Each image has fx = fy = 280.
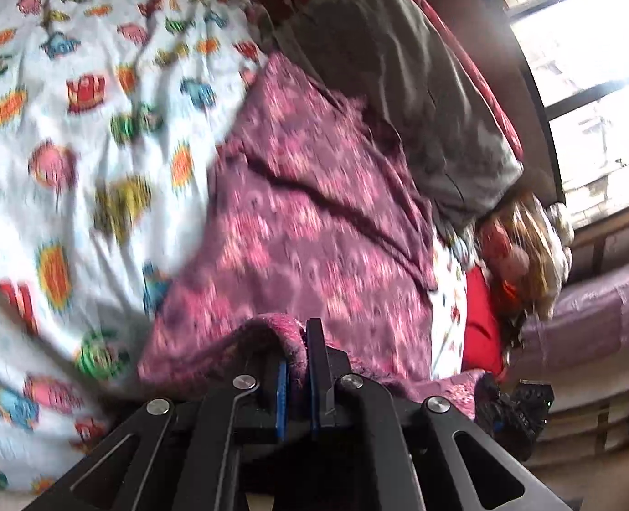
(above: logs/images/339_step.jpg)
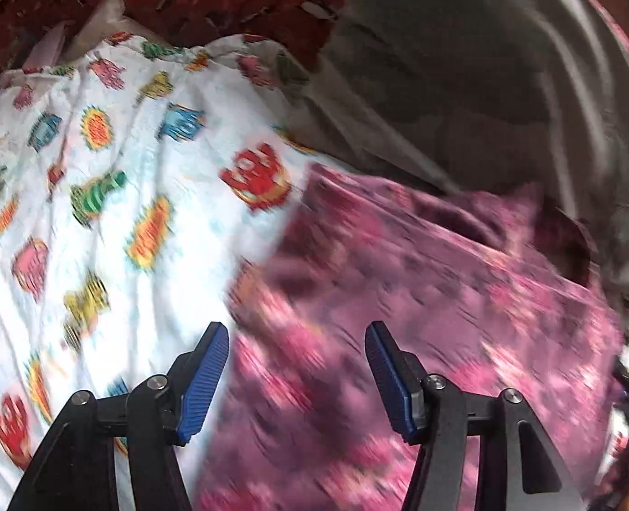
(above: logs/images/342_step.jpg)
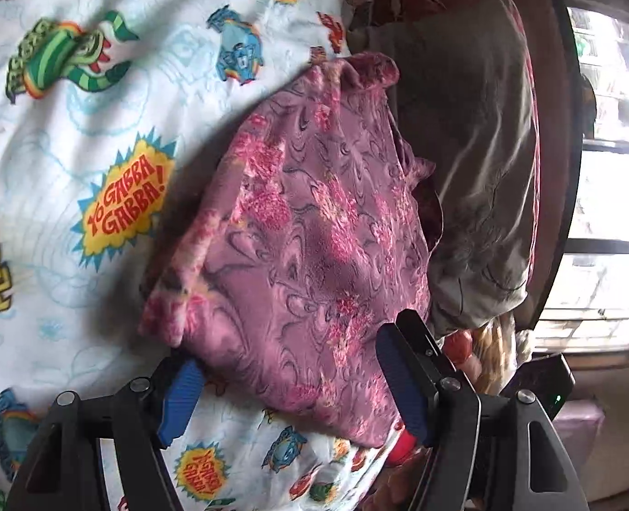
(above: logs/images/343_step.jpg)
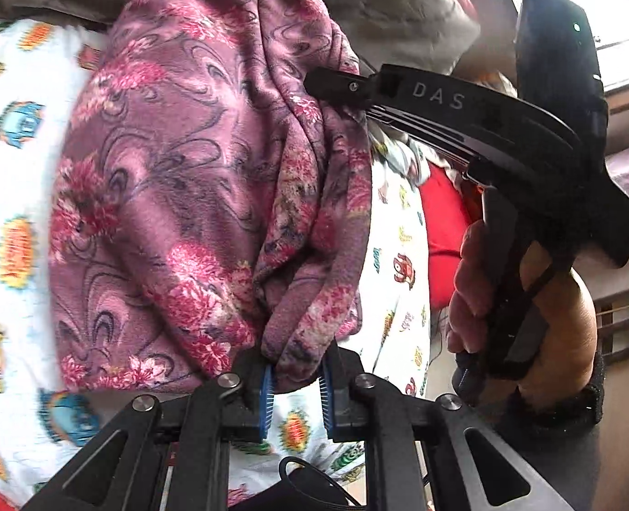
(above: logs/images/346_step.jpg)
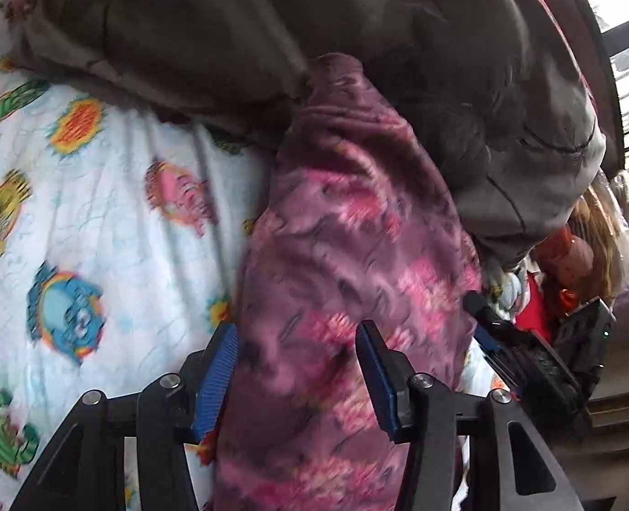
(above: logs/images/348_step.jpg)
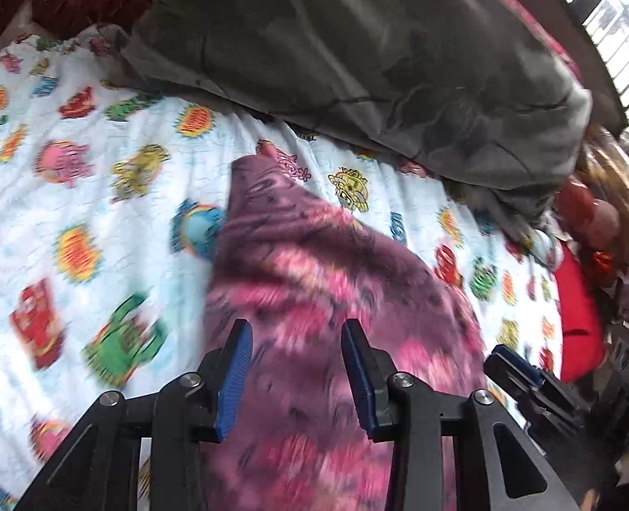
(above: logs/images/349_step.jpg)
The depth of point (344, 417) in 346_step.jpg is 0.068 m.
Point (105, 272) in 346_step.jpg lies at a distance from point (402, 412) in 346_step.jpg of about 0.127 m.
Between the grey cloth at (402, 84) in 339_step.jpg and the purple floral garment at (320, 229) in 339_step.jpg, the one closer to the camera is the purple floral garment.
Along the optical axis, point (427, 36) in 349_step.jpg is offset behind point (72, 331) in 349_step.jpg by 0.080 m.
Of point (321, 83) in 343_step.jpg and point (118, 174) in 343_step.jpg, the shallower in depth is point (118, 174) in 343_step.jpg.
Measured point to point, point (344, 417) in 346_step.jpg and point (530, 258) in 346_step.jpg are 0.087 m apart.
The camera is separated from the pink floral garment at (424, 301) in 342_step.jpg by 0.147 m.
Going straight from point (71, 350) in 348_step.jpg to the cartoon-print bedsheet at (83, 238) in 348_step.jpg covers 0.054 m.
